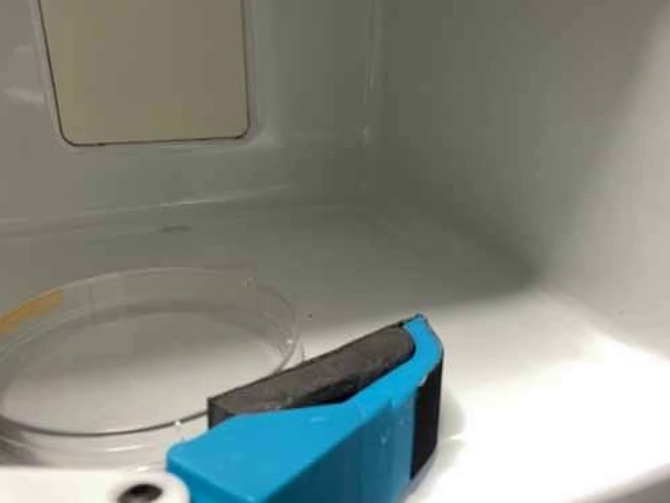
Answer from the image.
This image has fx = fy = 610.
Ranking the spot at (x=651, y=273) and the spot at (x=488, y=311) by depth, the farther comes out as the spot at (x=488, y=311).
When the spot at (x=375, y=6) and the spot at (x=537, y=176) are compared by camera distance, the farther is the spot at (x=375, y=6).
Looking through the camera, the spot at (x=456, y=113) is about 31.2 cm away.
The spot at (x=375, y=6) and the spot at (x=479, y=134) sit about 12.1 cm from each other.
